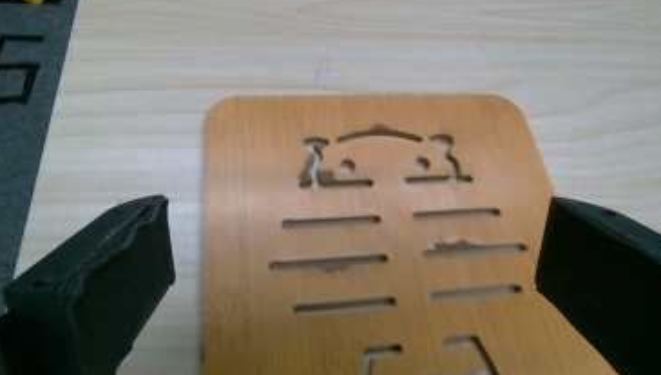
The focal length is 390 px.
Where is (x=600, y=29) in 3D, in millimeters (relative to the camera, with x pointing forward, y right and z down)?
(226, 153, -89)

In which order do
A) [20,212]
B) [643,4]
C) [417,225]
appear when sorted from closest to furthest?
[417,225]
[643,4]
[20,212]

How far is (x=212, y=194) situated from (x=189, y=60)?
0.223ft

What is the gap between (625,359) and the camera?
0.242 ft

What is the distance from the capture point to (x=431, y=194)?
6.22 inches

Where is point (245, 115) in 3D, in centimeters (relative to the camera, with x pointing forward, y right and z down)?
(16.2, -3.5, -3.0)

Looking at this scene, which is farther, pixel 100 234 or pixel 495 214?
pixel 495 214

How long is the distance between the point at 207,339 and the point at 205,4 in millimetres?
154

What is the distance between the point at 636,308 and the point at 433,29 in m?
0.169

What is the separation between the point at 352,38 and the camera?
7.60 inches

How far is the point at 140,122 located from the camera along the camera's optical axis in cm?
15.4

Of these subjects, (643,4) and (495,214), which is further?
(643,4)

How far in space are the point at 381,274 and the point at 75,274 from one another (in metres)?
0.100

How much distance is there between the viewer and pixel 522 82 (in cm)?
19.7

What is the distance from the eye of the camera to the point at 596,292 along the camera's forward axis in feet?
0.259

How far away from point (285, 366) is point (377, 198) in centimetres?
6.9

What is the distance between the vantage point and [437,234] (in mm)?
150

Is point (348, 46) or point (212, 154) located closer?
point (212, 154)

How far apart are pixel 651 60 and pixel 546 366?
188 millimetres

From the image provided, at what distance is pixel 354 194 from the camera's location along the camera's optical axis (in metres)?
0.152

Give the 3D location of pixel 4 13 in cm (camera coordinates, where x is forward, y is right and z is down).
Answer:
(89.9, -77.3, -41.3)

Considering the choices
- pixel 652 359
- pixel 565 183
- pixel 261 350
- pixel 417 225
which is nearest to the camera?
pixel 652 359

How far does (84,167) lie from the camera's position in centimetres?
14.1
